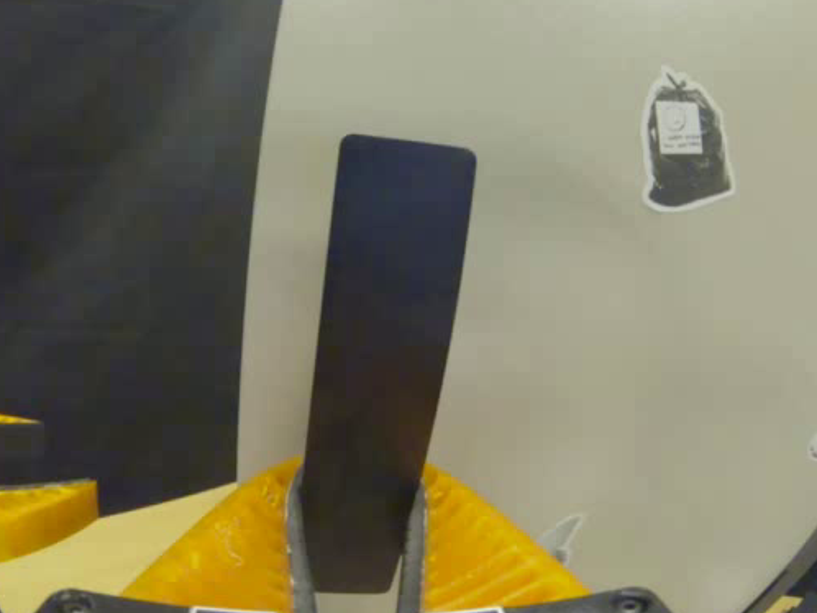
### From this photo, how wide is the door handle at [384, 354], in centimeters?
2.9 centimeters.

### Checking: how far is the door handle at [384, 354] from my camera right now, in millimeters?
116 millimeters.

